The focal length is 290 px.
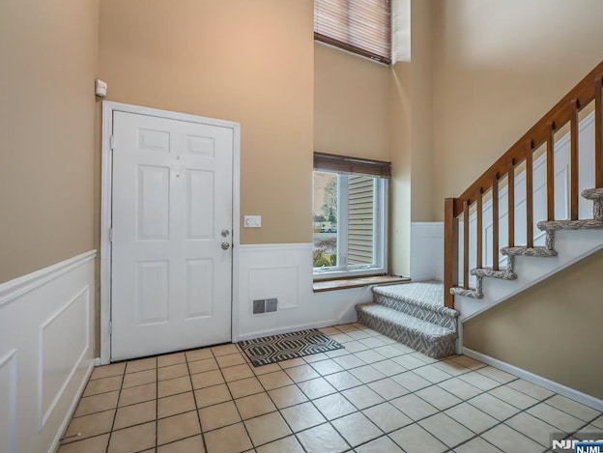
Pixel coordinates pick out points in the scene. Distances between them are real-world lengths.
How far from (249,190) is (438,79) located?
9.60 ft

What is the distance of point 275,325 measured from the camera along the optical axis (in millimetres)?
2945

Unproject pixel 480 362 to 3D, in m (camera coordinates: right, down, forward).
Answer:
(1.46, 1.11, 2.38)

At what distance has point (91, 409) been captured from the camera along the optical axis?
1768 millimetres

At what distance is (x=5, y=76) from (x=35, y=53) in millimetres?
323

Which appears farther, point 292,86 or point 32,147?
point 292,86

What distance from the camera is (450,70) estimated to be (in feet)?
12.0

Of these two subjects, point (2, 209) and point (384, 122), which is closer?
point (2, 209)

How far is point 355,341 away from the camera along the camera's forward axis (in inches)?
110

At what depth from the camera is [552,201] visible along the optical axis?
1.93 meters

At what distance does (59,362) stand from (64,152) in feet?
3.63

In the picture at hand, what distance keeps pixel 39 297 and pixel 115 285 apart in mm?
1157

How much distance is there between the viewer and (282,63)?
2.96 metres

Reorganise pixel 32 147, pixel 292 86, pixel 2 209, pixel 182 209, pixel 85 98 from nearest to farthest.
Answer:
pixel 2 209
pixel 32 147
pixel 85 98
pixel 182 209
pixel 292 86

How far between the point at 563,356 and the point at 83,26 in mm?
3828

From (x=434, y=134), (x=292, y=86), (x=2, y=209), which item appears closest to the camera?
(x=2, y=209)

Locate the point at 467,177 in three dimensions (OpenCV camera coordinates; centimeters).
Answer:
(198, -59, 350)

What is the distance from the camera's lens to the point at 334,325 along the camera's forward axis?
321 cm

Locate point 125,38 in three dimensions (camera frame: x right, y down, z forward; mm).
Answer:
(-1415, -1511, 2348)

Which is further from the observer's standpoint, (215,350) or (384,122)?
(384,122)

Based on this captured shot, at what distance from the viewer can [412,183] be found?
3695 millimetres

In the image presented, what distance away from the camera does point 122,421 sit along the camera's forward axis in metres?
1.66

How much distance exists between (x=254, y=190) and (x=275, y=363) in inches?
60.8
